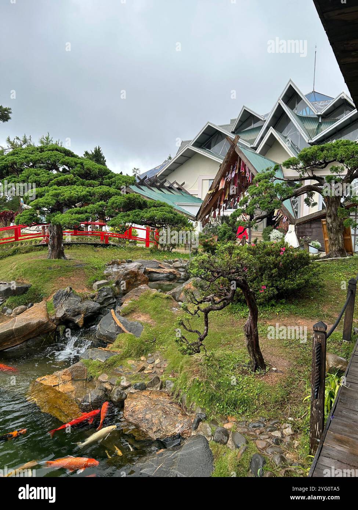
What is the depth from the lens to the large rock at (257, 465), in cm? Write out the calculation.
Edge pixels: (259, 453), (255, 476)
Physical span across the line of sight ≈ 32.2 cm
Apparent span = √((259 - 255)² + (476 - 453)²) = 23 px
Focal length ≈ 310 px
Distance from the camera = focal length × physical span / apparent span = 310 × 32.2 / 23 = 434.0 cm
